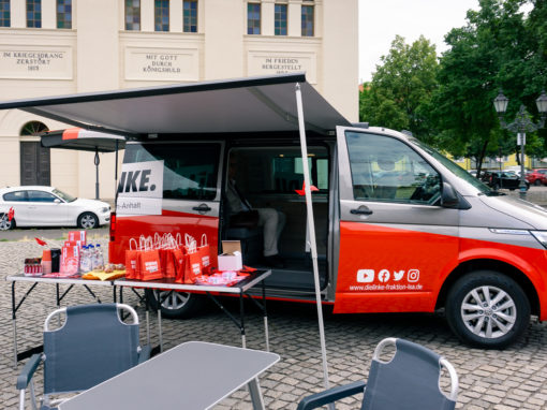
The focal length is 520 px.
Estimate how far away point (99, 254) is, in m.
4.938
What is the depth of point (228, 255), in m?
4.730
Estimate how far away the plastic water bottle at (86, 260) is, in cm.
484.2
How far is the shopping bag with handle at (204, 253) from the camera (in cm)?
475.8
